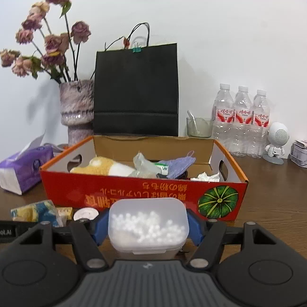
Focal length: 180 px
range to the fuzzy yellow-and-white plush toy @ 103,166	313 mm
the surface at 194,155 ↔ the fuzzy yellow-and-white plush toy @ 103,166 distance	244 mm
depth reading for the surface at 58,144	729 mm
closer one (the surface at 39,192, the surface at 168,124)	the surface at 39,192
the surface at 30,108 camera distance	705 mm
